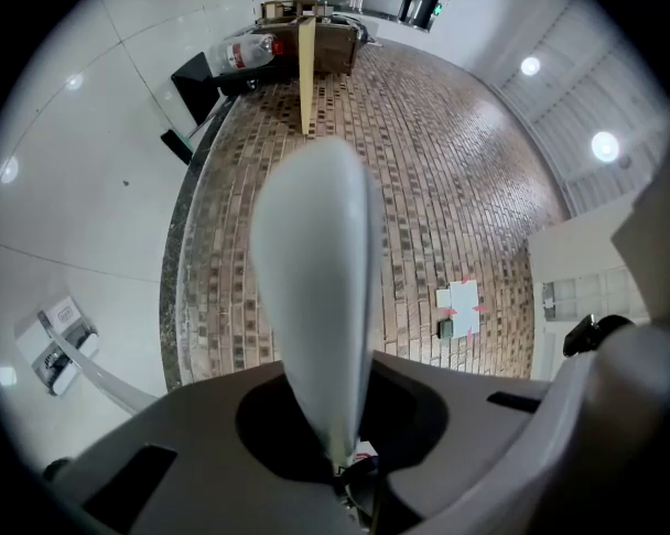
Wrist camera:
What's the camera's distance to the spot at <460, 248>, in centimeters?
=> 79.6 cm or so.
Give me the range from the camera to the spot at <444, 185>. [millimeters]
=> It's roughly 870 mm from the lens.
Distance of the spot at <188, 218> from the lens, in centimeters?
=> 66.8 cm or so.
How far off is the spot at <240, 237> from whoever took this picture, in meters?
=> The spot at <240, 237> sits about 0.690 m away.
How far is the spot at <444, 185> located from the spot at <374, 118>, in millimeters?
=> About 685 mm.
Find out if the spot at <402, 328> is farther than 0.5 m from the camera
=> Yes
